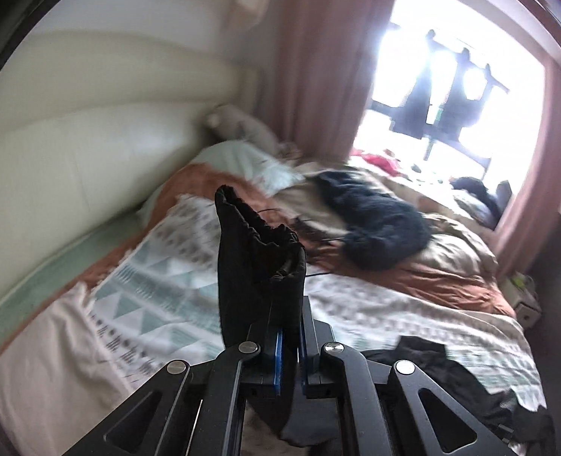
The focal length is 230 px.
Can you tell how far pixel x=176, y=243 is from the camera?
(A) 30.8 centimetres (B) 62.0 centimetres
B
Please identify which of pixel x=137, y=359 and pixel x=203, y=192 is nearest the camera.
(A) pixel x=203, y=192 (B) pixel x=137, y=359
B
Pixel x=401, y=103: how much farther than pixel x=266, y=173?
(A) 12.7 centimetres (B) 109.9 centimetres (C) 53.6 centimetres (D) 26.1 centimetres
C
